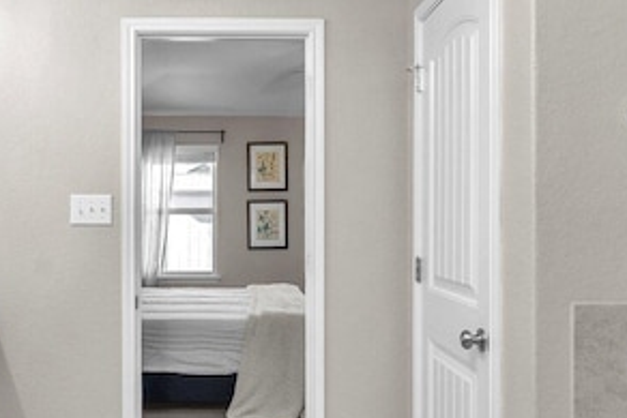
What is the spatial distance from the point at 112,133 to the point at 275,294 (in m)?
2.67

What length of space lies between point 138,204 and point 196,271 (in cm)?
441

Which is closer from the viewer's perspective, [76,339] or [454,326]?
[454,326]

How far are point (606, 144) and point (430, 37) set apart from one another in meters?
1.10

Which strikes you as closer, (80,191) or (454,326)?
(454,326)

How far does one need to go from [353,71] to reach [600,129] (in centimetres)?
140

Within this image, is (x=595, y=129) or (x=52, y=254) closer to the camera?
(x=595, y=129)

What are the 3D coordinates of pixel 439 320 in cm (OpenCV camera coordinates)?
(41, 38, 262)

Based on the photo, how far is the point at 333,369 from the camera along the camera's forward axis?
302cm

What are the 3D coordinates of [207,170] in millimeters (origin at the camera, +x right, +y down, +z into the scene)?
(-1058, -376, 7473)

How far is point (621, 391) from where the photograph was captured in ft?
5.84

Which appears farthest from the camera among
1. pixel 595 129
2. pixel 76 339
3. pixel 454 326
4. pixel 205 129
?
pixel 205 129

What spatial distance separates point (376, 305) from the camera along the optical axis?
305 centimetres

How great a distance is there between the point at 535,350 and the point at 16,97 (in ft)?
7.06

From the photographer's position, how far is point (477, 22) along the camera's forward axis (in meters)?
2.25

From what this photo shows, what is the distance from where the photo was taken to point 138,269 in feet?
9.84

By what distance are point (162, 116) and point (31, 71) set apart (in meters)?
4.49

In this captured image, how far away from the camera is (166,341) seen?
4.74m

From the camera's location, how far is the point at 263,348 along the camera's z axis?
468cm

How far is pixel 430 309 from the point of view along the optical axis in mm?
2728

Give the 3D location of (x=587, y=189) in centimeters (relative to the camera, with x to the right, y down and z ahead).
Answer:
(60, -4, 180)

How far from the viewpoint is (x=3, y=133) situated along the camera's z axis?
290cm

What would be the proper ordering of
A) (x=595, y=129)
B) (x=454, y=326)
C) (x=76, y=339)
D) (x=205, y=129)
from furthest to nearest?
(x=205, y=129)
(x=76, y=339)
(x=454, y=326)
(x=595, y=129)
